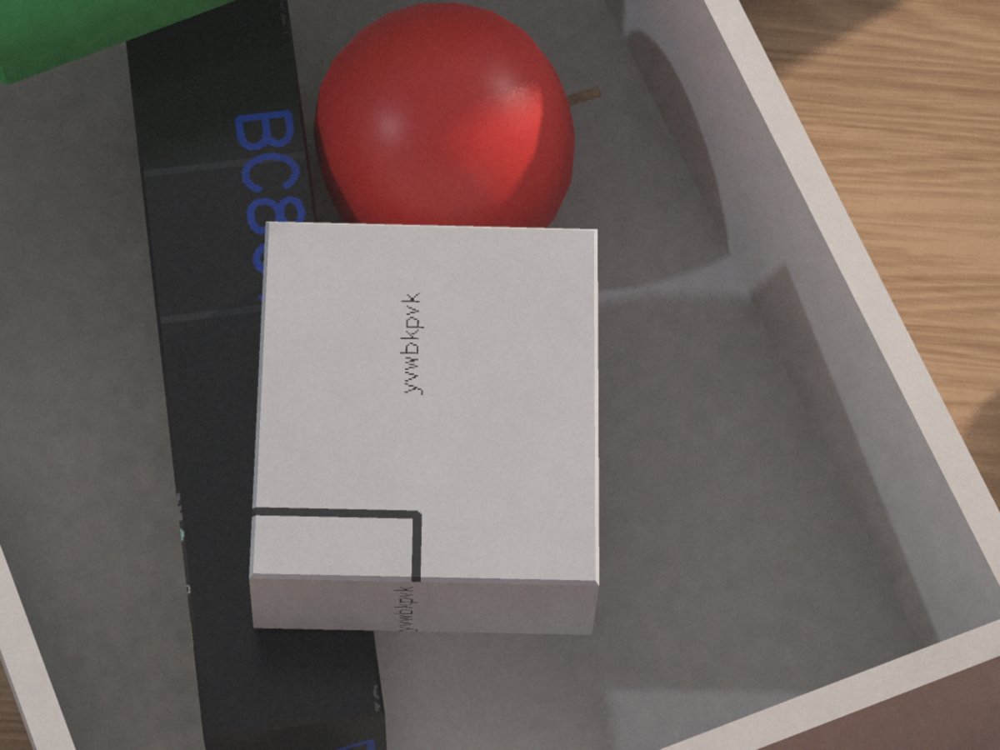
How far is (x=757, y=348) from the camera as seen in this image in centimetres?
78.1

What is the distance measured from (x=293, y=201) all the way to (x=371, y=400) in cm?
7.1

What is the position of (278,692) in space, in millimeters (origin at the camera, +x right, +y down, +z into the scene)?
(-46, 66, 696)

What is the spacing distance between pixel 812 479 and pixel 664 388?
4.1 centimetres

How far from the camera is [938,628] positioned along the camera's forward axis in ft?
2.398

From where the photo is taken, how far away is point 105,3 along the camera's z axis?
2.384ft

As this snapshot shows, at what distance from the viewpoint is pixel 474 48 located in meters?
0.744

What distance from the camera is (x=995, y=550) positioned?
2.236 ft

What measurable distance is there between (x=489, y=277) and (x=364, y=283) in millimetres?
27

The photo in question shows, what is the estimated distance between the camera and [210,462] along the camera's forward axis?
28.29 inches

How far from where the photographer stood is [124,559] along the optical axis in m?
0.755

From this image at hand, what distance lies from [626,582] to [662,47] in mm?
129

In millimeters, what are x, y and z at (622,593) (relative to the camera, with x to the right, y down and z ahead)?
(28, 49, 754)

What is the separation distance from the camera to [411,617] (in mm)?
694

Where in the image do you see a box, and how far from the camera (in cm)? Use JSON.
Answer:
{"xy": [427, 430], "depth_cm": 69.2}

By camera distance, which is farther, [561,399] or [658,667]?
[658,667]

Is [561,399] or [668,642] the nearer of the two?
[561,399]
